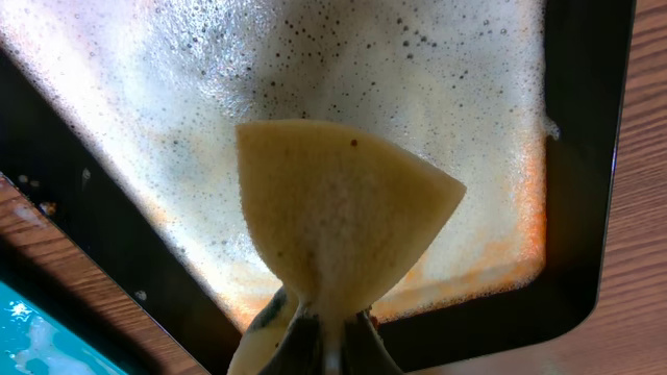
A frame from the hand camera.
What's the distance to the spot at pixel (x=28, y=213) from the camera position, in centimetres? Leave out the unit.
=> 16.3
Range to the spot at pixel (x=161, y=52), in centimetres? Leave out the unit.
=> 11.8
Estimate the camera's range to the spot at pixel (x=126, y=196). I need it in centimetres. Leave out the unit.
=> 14.4
